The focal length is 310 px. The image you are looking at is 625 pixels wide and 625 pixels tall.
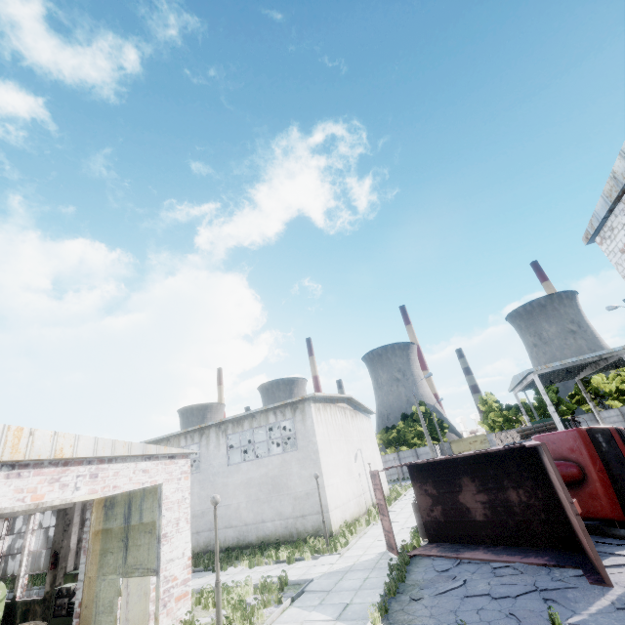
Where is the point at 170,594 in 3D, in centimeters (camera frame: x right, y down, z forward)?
(-433, 859, 953)

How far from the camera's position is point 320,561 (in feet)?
44.9

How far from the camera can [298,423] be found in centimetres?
2088

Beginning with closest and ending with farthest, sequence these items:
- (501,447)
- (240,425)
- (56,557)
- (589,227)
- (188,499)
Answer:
(501,447) < (188,499) < (56,557) < (589,227) < (240,425)

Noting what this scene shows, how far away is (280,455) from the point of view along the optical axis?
2059 cm

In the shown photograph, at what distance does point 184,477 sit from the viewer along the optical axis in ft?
37.4

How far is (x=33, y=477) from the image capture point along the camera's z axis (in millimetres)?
7516

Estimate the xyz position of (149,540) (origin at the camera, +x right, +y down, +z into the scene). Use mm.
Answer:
(-3715, 5210, 7141)

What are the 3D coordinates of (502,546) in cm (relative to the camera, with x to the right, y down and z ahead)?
(656, 807, 1079)

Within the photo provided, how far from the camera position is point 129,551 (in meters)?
7.33

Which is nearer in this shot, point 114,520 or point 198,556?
point 114,520

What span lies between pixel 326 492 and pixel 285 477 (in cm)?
286

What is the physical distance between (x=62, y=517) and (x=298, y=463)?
11798mm

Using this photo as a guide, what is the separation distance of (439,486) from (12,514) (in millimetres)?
15950

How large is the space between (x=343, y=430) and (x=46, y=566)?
1044 inches

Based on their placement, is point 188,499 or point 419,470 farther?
point 419,470

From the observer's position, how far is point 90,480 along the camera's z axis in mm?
8586

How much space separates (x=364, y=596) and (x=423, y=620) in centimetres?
255

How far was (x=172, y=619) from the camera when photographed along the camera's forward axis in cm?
934

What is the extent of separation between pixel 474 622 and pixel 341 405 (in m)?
20.0

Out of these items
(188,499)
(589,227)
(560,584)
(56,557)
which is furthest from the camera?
(589,227)

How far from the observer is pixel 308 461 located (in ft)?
64.7

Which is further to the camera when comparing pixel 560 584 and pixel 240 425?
pixel 240 425
